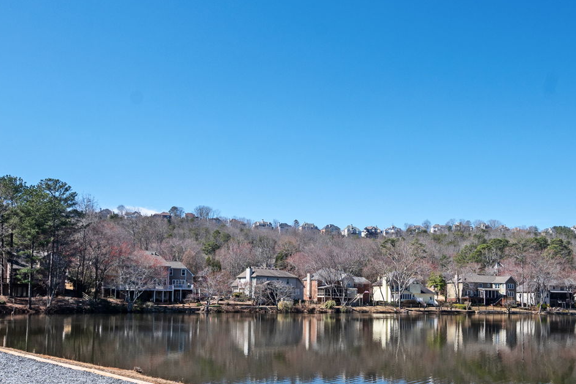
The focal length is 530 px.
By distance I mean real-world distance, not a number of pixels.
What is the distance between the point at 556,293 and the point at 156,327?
57.9 metres

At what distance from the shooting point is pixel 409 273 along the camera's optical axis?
226 feet

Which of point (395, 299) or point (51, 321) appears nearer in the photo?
point (51, 321)

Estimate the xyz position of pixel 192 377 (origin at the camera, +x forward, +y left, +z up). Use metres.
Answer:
(17.74, 3.27, -6.49)

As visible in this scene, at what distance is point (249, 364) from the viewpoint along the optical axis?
2207 cm

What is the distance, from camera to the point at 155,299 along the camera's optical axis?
200 ft

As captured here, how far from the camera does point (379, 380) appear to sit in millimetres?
18235

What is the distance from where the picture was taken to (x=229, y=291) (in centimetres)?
6479

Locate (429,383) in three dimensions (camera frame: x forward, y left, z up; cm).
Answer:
(1753, -495, -673)

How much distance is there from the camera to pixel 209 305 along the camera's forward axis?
5485 cm

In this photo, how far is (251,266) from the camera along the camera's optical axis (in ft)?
236

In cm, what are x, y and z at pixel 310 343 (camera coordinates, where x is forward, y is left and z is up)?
(3020, -139, -906)

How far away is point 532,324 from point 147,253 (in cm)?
4328

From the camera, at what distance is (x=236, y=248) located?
74.7 meters

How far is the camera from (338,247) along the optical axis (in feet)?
251

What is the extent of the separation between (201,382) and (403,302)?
2173 inches

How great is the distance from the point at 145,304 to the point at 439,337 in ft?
104

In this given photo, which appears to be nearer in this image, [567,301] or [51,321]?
[51,321]

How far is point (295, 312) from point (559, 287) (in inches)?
1513

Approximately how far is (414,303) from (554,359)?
4464 cm
